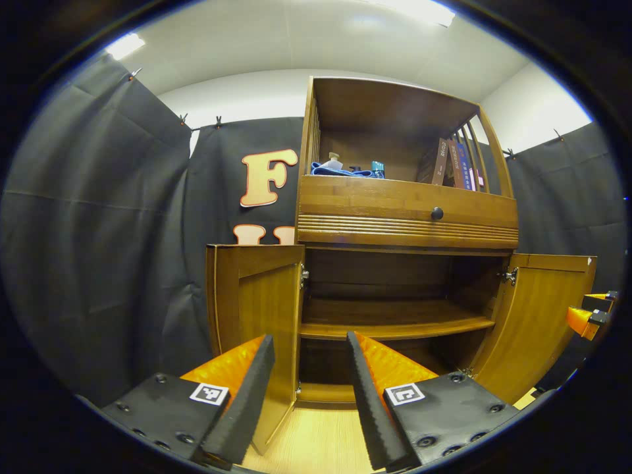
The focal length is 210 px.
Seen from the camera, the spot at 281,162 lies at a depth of 976 mm.
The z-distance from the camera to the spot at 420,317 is 512 mm.
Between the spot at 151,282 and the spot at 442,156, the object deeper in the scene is the spot at 151,282.
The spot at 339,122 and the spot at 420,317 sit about 864 mm from each other.
